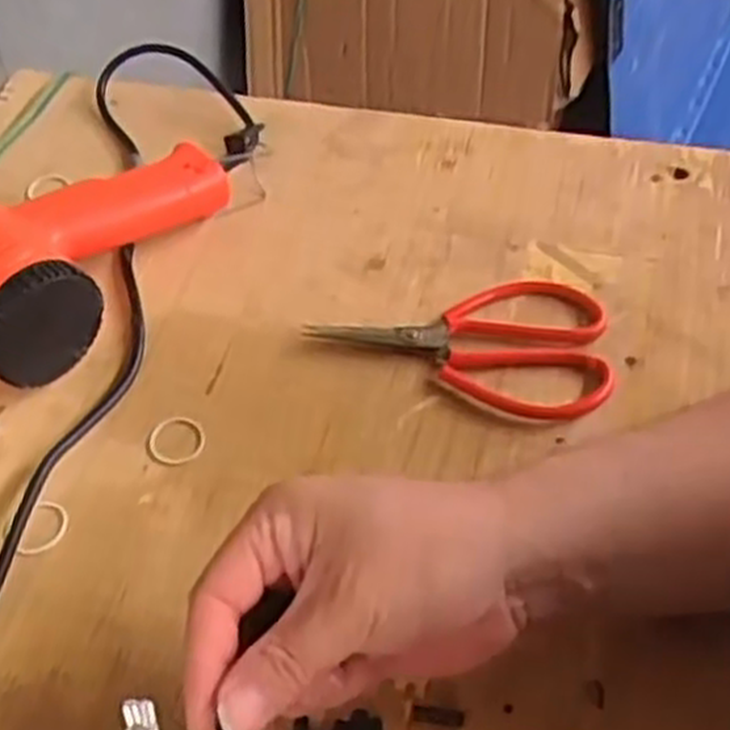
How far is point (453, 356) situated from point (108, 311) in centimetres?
20.6

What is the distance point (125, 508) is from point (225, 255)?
181mm

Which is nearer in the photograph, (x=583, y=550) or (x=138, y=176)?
(x=583, y=550)

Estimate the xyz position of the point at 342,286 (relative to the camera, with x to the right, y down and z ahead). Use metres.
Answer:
(-0.014, -0.046, 0.584)

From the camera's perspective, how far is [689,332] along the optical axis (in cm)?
54.9

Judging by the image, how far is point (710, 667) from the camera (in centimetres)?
43.1

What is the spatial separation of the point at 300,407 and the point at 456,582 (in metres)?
0.185

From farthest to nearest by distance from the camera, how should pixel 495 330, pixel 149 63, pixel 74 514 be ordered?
pixel 149 63
pixel 495 330
pixel 74 514

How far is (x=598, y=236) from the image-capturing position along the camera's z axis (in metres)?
0.593

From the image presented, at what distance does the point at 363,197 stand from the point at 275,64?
2.874 ft

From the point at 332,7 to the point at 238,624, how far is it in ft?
3.912

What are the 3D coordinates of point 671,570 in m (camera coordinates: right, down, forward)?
(0.117, 0.079, 0.397)

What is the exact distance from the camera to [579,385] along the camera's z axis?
1.730ft

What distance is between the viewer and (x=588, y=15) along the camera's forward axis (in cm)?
133.4

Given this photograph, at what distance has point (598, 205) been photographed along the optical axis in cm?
61.4

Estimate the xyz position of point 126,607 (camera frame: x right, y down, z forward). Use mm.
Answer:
(-109, 110, 453)

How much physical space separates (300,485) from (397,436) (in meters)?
0.138

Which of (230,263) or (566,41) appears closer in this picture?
(230,263)

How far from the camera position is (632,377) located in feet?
1.747

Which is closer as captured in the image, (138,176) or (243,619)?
(243,619)

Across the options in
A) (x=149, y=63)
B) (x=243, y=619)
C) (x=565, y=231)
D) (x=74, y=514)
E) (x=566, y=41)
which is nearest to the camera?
(x=243, y=619)

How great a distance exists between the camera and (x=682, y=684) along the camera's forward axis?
1.405 ft

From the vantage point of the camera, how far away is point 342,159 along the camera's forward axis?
66.3 centimetres
